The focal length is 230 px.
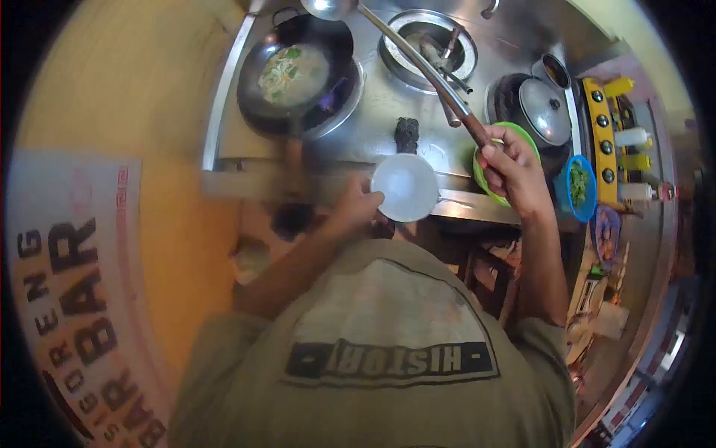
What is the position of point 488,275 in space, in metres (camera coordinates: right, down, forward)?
(0.508, 0.207, 0.787)

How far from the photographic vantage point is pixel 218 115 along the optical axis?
23.85 inches

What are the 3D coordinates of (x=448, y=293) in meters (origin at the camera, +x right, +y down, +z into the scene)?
(0.116, 0.092, 0.274)

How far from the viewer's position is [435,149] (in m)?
0.625

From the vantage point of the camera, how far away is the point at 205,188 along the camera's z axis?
0.850m

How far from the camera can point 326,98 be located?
55.5cm

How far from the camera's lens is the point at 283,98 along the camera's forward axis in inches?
22.41

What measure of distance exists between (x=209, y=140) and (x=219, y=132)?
0.144 ft

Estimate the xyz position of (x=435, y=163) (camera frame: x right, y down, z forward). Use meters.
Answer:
(0.230, -0.178, 0.649)

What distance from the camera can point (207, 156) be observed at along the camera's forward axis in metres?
0.612

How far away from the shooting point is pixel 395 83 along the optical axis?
621mm

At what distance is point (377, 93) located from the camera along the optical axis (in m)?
0.627

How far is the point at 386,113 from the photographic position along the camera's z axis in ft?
2.057

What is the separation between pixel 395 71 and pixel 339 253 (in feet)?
1.971
